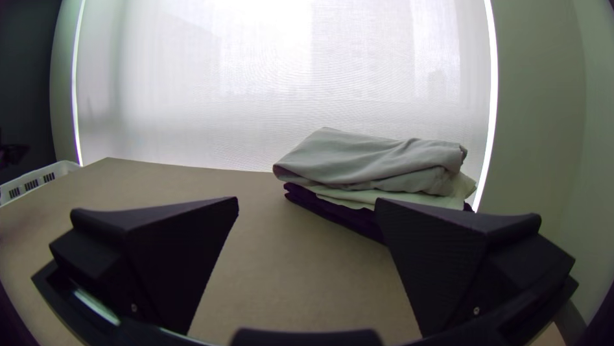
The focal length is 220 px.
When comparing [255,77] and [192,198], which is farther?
[255,77]

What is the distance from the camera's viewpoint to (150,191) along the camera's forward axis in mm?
437

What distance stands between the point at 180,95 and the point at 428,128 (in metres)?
0.770

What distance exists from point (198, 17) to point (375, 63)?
561 millimetres

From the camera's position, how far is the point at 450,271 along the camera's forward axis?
52mm

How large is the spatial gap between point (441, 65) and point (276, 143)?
541 millimetres

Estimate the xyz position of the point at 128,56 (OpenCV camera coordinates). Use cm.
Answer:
(-70.1, -42.0, 56.1)

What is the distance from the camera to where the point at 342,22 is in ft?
1.615

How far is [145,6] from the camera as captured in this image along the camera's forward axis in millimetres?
488

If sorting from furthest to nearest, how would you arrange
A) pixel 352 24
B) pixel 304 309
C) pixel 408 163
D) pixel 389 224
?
1. pixel 352 24
2. pixel 408 163
3. pixel 304 309
4. pixel 389 224

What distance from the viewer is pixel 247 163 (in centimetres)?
65.0

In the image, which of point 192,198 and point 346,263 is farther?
point 192,198

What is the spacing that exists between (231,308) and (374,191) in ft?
0.728

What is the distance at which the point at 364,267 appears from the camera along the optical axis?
0.848ft

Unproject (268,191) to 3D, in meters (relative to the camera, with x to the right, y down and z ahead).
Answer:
(-0.082, 0.040, 0.478)

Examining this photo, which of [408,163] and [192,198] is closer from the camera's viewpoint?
[408,163]

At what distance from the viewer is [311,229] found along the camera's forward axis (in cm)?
34.4

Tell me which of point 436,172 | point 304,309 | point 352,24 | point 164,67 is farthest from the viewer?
point 164,67

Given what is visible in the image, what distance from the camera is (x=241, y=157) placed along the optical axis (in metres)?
0.646

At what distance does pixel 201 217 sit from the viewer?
73 mm

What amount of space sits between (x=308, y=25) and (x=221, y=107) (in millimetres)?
344

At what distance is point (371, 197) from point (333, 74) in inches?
15.57

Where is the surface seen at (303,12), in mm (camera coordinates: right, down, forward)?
(-9, -431, 490)
